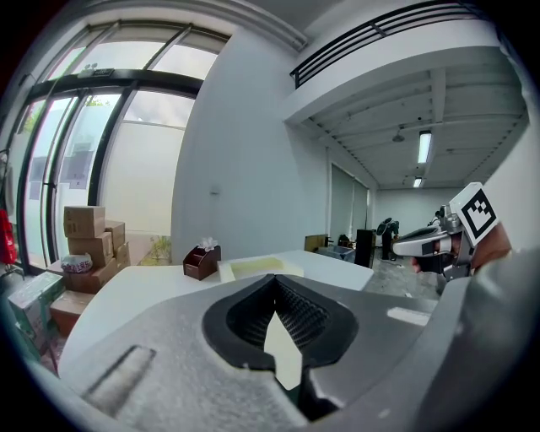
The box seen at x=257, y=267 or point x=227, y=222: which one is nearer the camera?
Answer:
box seen at x=257, y=267
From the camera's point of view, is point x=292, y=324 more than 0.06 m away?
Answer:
yes
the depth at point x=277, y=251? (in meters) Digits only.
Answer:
1.57
